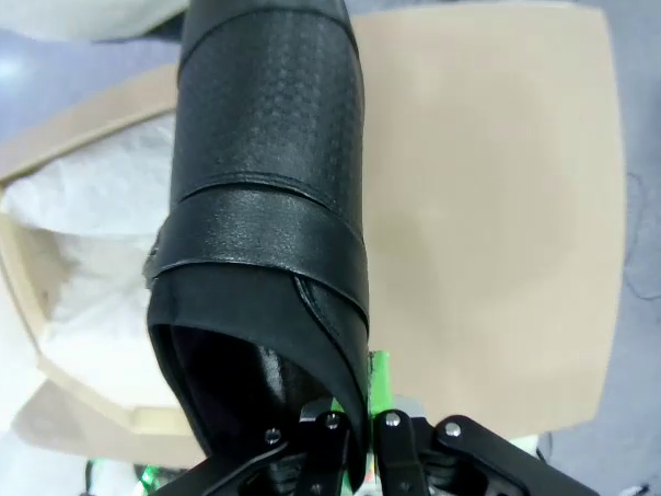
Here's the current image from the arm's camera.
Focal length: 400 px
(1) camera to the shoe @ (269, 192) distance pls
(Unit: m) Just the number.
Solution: 0.103
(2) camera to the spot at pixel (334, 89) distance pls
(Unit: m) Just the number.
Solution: 0.122
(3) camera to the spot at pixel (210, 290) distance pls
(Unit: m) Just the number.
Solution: 0.091
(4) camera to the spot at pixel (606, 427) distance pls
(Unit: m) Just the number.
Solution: 1.580
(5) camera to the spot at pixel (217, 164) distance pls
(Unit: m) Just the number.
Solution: 0.106
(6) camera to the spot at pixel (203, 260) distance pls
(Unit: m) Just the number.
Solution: 0.094
